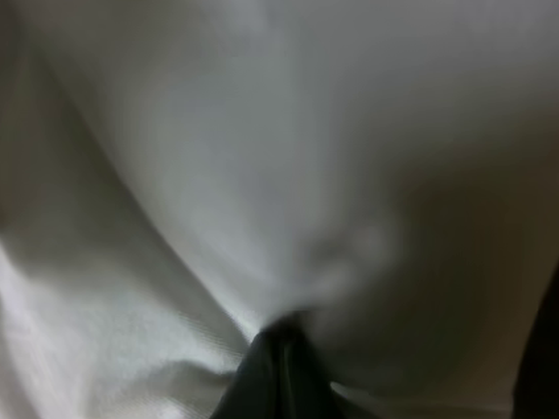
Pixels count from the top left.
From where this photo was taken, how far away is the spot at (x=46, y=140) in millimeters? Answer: 116
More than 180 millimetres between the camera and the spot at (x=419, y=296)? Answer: nope
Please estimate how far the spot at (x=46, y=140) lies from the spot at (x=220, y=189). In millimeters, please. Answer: 54
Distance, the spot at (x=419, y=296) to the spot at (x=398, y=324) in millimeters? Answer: 8
